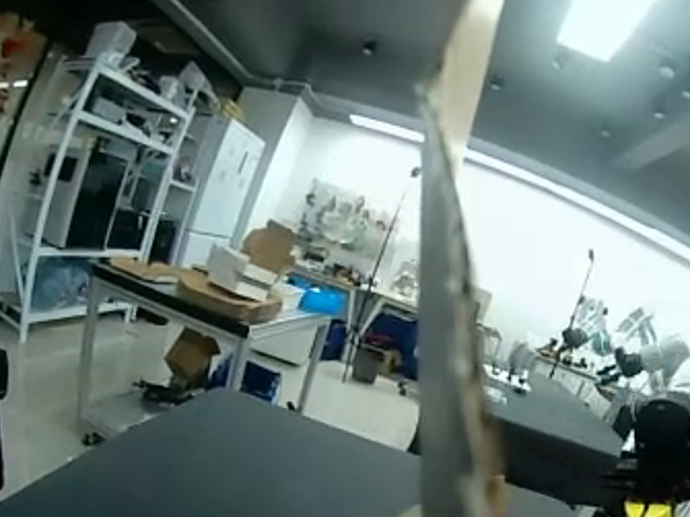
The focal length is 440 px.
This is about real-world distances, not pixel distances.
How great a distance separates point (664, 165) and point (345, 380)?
4061 mm

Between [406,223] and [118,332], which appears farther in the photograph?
[406,223]

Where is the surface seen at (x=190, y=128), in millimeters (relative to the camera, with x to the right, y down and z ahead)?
(-1435, -1226, 3689)

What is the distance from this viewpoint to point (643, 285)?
4.346 metres

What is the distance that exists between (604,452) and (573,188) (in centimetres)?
387.1

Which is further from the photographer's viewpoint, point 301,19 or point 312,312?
point 301,19

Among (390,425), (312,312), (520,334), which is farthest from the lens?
(520,334)

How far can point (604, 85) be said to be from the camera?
311.1 cm

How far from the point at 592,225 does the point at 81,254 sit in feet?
16.622

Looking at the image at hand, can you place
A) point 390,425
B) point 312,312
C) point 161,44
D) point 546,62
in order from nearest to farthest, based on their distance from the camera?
point 312,312 → point 390,425 → point 546,62 → point 161,44

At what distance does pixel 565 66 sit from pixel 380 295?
110.18 inches

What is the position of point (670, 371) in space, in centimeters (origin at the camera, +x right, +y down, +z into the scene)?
(108.7, 33.9, 112.2)

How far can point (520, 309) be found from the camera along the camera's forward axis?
14.930 feet

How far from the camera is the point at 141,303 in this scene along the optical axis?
4.625 ft

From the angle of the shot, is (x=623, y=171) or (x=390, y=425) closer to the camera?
(x=390, y=425)

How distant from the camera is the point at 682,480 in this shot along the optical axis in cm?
26.9

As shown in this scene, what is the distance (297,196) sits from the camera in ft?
16.867

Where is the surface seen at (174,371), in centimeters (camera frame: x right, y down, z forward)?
(-83.3, 48.9, 191.1)

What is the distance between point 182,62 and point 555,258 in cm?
441.1

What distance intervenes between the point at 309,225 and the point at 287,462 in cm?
457.1

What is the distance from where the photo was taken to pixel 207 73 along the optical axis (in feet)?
13.142

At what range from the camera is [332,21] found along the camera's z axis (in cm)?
400.7

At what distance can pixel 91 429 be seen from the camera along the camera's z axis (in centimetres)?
151.2
